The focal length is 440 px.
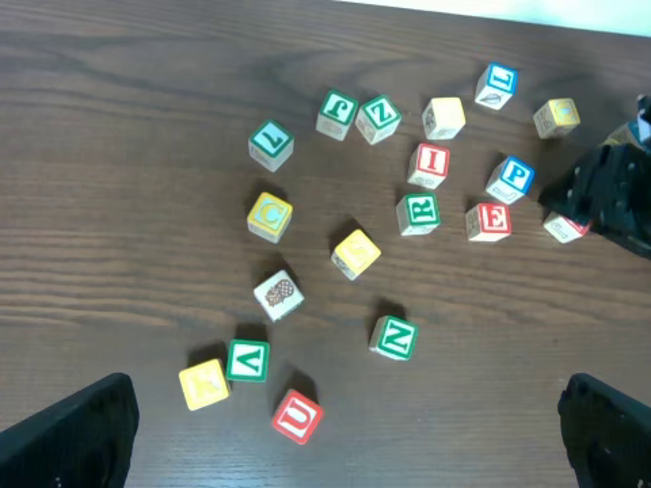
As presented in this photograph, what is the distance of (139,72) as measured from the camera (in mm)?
431

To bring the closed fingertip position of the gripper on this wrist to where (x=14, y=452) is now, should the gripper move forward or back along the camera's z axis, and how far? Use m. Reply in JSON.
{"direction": "back", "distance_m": 0.031}

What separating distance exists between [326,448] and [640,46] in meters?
0.587

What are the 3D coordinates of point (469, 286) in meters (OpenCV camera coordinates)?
(0.138, 0.041, 0.414)

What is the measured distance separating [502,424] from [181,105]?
0.420 m

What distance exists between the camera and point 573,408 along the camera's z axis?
0.292 ft

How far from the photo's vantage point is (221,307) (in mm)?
383

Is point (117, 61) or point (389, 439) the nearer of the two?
point (389, 439)

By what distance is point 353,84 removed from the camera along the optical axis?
45.6cm

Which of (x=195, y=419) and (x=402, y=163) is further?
(x=402, y=163)

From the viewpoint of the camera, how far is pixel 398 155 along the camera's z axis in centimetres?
44.1

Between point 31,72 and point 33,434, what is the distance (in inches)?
18.04

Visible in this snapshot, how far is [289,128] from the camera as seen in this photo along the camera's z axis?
1.424 feet

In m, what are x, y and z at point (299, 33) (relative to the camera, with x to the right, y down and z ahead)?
(-0.027, -0.222, 0.464)

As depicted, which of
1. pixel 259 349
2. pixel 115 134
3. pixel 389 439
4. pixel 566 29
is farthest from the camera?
pixel 566 29

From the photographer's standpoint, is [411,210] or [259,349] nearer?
[259,349]

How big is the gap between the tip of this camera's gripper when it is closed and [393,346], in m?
0.276

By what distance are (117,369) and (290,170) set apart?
0.744ft

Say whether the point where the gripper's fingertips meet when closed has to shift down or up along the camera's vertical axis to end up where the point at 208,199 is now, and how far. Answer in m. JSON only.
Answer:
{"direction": "up", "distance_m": 0.074}

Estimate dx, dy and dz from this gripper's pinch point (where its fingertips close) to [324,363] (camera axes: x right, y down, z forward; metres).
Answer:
(-0.004, 0.070, 0.285)

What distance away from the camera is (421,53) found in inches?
18.75

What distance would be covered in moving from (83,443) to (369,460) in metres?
0.329

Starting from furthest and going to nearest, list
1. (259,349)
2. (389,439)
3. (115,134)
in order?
(115,134) > (389,439) > (259,349)

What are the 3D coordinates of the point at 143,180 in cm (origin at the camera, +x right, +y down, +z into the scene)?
(-16.4, -5.7, 40.4)

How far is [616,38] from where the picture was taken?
519mm

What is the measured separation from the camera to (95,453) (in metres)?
0.084

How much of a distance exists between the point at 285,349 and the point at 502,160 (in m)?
0.292
